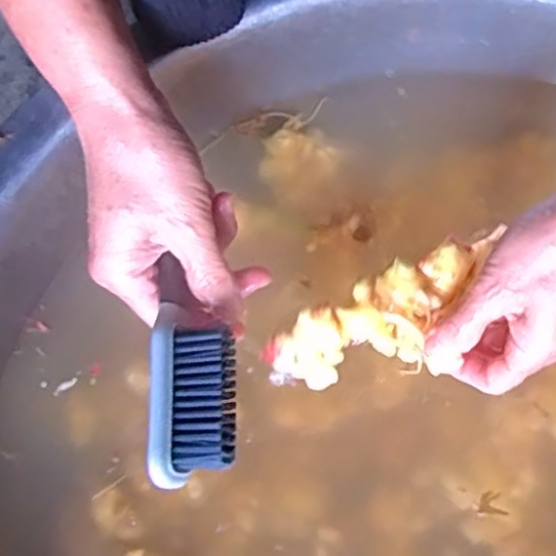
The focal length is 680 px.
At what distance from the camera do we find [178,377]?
31.1cm

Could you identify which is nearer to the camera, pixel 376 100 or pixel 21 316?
pixel 21 316

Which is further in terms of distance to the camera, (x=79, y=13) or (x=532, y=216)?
(x=532, y=216)

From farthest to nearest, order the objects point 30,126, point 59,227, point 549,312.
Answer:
1. point 59,227
2. point 30,126
3. point 549,312

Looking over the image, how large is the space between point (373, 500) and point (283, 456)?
6.5 cm

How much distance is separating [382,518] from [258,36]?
0.996 ft

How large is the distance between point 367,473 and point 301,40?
274 mm

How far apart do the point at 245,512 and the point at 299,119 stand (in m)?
0.258

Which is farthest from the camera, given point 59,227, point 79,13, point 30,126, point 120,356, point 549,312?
point 120,356

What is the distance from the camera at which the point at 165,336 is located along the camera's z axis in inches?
12.30

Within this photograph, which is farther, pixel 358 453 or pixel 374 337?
pixel 358 453

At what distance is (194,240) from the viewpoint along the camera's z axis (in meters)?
0.314

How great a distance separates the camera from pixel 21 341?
415mm

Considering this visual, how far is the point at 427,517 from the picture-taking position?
0.428 meters

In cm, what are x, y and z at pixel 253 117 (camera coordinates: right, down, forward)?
(-1.6, -10.4, 44.8)

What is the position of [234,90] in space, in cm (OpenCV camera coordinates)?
(-2.6, -11.5, 42.5)

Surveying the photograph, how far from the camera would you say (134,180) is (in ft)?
0.986

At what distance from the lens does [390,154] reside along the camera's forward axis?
0.480 m

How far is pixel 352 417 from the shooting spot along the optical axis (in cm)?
45.4

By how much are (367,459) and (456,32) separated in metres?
0.275

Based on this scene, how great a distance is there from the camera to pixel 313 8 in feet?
1.277

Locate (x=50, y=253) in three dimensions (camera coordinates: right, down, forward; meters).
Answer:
(-0.134, -0.014, 0.407)

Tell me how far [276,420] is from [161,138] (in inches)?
8.62
